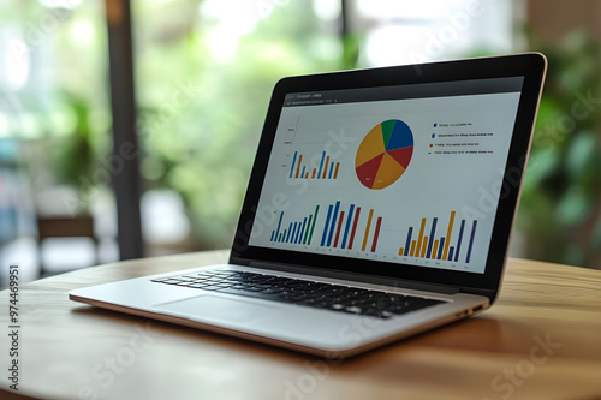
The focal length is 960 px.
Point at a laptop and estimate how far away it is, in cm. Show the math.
Pixel: (364, 208)
Opposite edges: (177, 323), (541, 89)
Size in pixels = √((541 − 177)² + (323 − 89)²) = 433 px
Real size ≈ 40.8 cm
Distance = focal length × real size / size in pixels = 960 × 40.8 / 433 = 90.5 cm
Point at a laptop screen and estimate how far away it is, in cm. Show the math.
Pixel: (391, 173)
Opposite edges: (259, 200), (509, 149)
Size in pixels = √((509 − 259)² + (200 − 149)²) = 255 px
Real size ≈ 24.8 cm
Distance = focal length × real size / size in pixels = 960 × 24.8 / 255 = 93.4 cm
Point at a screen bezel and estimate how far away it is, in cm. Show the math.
Pixel: (388, 79)
Opposite edges: (234, 236), (535, 113)
Size in pixels = √((535 − 234)² + (236 − 113)²) = 325 px
Real size ≈ 30.5 cm
Distance = focal length × real size / size in pixels = 960 × 30.5 / 325 = 90.1 cm
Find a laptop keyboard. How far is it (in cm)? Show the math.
Pixel: (301, 292)
Opposite edges: (152, 280), (440, 302)
Size in pixels = √((440 − 152)² + (302 − 280)²) = 289 px
Real size ≈ 25.7 cm
Distance = focal length × real size / size in pixels = 960 × 25.7 / 289 = 85.4 cm
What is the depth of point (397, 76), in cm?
96.7
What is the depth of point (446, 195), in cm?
88.7
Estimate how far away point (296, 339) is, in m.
0.719
